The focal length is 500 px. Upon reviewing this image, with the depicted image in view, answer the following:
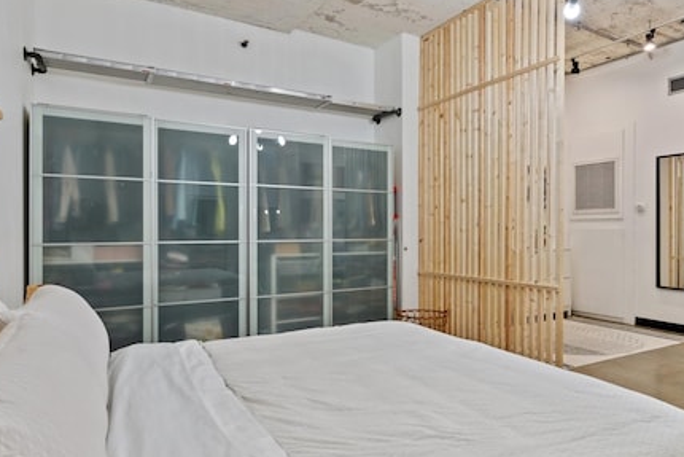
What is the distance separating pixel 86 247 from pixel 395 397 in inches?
117

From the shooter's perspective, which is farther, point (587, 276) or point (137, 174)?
point (587, 276)

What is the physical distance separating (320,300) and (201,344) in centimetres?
222

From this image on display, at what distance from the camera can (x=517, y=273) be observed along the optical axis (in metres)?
3.83

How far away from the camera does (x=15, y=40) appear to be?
3.26 m

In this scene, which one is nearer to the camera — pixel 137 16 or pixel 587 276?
pixel 137 16

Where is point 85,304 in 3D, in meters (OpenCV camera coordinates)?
(-0.99, 0.30, 2.12)

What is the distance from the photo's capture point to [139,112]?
4.48 meters

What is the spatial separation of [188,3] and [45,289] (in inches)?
124

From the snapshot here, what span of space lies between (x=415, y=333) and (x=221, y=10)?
11.6 feet

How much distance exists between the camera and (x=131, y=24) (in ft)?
14.6

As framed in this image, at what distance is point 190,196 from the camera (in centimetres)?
413

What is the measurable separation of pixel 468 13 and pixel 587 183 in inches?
123

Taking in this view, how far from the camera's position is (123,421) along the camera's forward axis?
1408mm

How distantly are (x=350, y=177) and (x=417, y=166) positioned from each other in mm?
728

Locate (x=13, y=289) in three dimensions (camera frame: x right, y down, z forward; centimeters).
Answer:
(-185, 35, 315)

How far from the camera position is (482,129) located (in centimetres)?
419

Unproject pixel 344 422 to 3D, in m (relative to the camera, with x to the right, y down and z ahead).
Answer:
(0.01, 0.55, 1.42)

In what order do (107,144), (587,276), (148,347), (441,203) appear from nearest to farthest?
1. (148,347)
2. (107,144)
3. (441,203)
4. (587,276)

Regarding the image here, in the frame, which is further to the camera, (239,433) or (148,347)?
(148,347)

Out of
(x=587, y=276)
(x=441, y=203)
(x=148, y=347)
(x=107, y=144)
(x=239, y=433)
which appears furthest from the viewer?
(x=587, y=276)

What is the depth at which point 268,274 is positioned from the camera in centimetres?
439

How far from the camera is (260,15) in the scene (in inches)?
183
